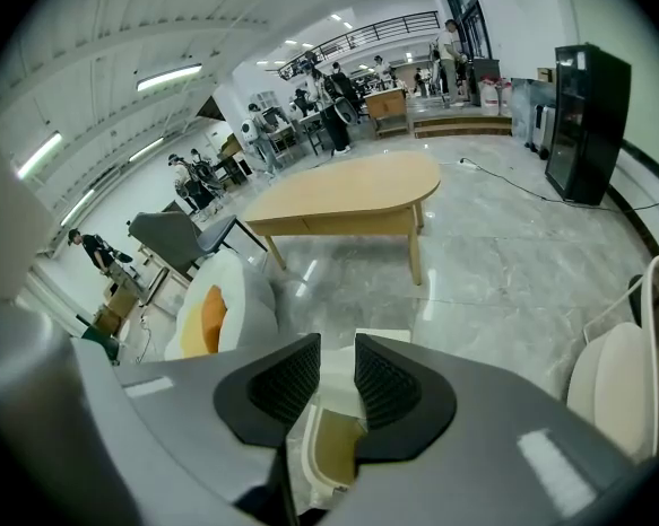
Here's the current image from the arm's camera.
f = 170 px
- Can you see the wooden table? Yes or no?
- yes
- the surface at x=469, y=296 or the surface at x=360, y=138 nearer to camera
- the surface at x=469, y=296
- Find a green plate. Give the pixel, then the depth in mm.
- I don't see any green plate in this image.
